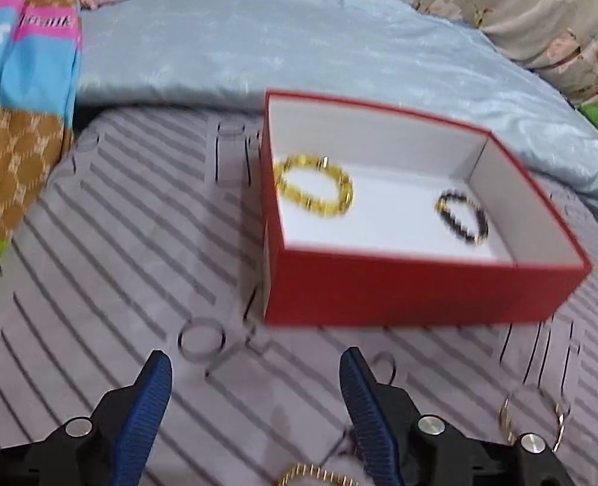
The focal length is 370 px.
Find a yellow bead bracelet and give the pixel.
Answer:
(314,186)

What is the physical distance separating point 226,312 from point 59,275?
11.0 cm

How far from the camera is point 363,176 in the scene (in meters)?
0.327

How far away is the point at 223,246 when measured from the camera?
0.784 ft

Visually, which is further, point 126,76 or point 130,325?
point 126,76

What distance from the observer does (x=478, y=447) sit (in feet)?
0.228

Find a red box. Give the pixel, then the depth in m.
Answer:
[408, 284], 0.182 m

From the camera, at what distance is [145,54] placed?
1.254 ft

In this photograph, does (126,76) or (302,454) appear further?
(126,76)

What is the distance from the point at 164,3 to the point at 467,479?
86.4 centimetres

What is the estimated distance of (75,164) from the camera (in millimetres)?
273

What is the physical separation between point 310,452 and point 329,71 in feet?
1.362

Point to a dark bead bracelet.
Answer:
(462,217)

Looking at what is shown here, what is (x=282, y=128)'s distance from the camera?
30.7cm

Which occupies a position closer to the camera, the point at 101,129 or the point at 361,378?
the point at 361,378

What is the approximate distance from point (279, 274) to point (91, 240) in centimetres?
14.1

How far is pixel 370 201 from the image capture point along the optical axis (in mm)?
304

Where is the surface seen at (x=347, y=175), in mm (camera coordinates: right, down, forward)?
(42, -58, 313)

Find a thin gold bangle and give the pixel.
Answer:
(531, 417)

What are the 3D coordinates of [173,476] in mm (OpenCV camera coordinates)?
(-54, 107, 135)

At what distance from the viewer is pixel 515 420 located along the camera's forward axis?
185 millimetres
